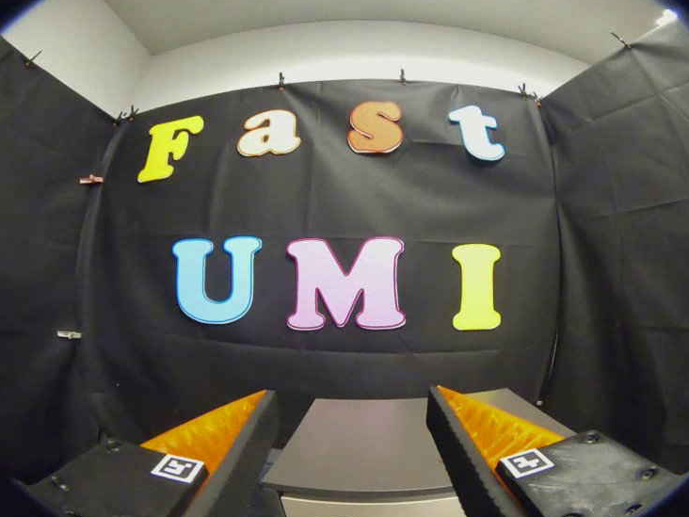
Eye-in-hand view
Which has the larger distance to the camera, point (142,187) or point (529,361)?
Point (142,187)
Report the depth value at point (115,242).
98.1 centimeters
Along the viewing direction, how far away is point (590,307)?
72.8 centimeters
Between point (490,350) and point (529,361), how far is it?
16.3 centimeters
